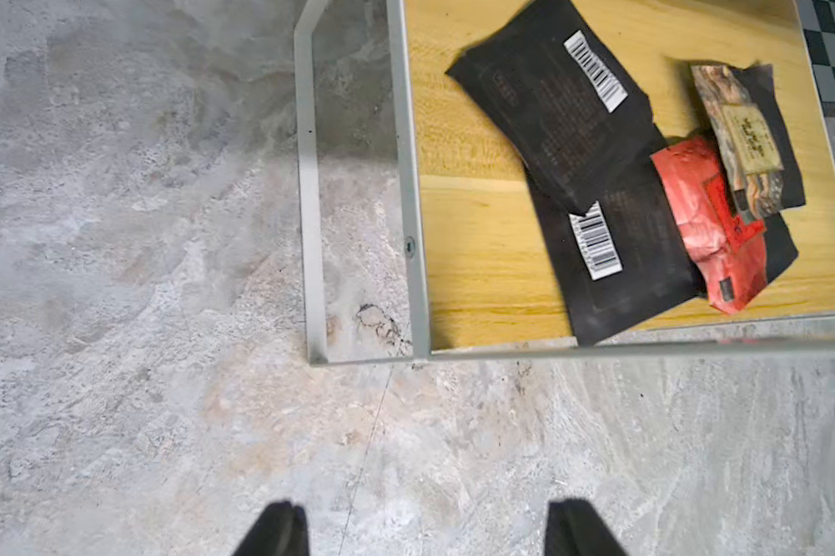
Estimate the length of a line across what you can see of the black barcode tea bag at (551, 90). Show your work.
True size: about 7.7 cm
Edges: (503, 28), (618, 174)
Apparent size = sqrt((618 - 503)^2 + (174 - 28)^2) = 186 px
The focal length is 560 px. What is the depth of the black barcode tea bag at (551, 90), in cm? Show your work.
Distance from the camera = focal length * true size / apparent size = 560 * 7.7 / 186 = 23.2 cm
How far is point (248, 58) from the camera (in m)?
0.35
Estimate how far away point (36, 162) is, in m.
0.29
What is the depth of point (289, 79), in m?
0.36
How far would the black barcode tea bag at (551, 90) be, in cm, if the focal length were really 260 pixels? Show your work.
Distance from the camera = focal length * true size / apparent size = 260 * 7.7 / 186 = 10.8 cm
